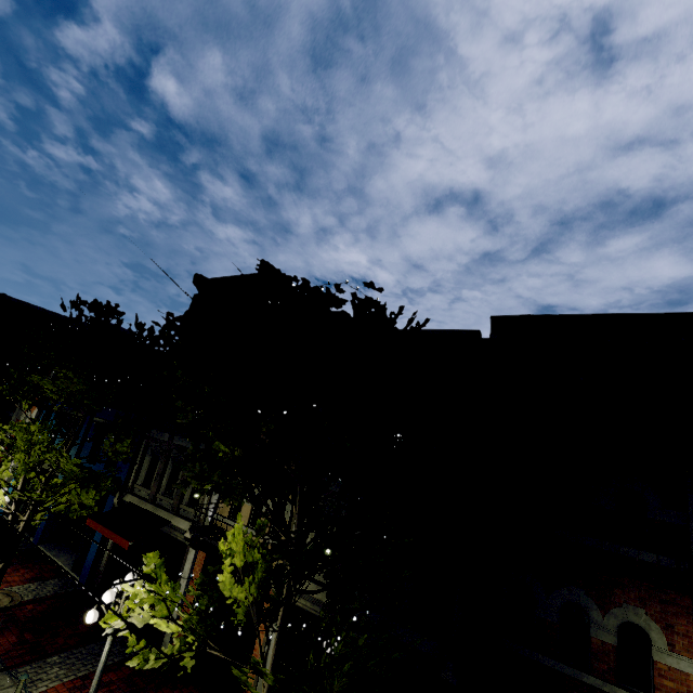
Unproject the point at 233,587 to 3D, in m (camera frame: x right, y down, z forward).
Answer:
(-2.57, 5.48, 7.88)

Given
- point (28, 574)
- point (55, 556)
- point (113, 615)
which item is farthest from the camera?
point (55, 556)

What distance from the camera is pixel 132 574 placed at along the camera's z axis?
8.24 m

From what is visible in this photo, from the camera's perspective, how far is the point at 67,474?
1212 cm

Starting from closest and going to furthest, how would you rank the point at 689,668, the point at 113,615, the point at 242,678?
the point at 242,678, the point at 113,615, the point at 689,668

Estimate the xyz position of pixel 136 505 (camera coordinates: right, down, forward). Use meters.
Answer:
(-8.72, 6.60, 14.41)

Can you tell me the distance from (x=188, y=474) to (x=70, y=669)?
10.0 meters

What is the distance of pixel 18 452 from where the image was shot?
1195 centimetres

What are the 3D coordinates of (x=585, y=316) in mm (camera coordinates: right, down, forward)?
(6002, -749, 8711)

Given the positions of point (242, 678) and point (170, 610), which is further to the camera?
point (170, 610)

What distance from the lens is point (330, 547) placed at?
489 cm

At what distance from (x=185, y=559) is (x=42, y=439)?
6.87m

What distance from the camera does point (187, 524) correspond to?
42.2 feet

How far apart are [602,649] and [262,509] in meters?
9.64

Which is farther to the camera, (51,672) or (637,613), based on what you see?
(51,672)

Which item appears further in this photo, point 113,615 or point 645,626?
point 645,626

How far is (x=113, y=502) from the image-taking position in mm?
15094

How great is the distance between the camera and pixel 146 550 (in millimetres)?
14461

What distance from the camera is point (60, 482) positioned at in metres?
15.3

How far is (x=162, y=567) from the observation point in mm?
5895

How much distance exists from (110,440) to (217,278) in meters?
8.29

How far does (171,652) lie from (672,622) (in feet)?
30.4

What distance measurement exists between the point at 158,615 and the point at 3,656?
8.88 meters
